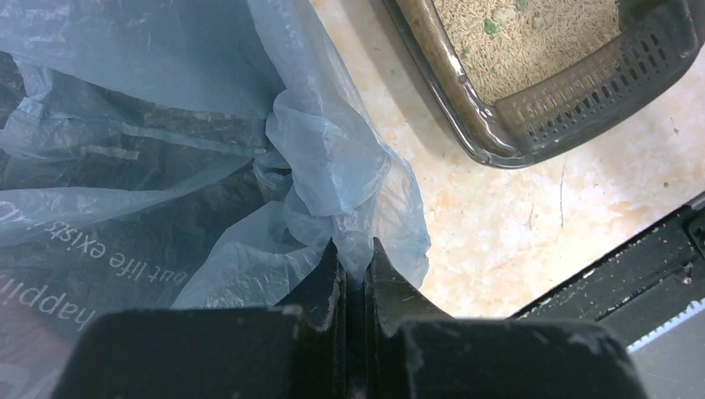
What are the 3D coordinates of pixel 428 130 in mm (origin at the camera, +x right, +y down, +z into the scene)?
(80, -79, 409)

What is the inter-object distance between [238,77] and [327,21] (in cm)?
20.5

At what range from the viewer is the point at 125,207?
0.673 ft

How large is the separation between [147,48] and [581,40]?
0.415 metres

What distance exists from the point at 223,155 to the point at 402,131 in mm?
222

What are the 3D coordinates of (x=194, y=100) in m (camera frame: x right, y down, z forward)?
(-0.103, -0.062, 0.223)

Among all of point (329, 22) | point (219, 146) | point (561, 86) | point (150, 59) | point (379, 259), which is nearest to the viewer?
point (379, 259)

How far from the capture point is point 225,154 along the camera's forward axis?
24.4 centimetres

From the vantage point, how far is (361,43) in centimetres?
39.0

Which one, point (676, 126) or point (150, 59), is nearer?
point (150, 59)

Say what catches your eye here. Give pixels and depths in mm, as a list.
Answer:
- bag (208, 83): 221 mm

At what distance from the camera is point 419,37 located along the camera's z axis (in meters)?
0.320

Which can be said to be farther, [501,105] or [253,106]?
[501,105]

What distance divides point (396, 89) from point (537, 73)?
0.501 ft

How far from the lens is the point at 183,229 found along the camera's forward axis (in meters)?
0.226

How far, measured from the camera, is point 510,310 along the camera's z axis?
1.477ft

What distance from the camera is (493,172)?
0.419m

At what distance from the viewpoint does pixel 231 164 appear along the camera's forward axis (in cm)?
24.6
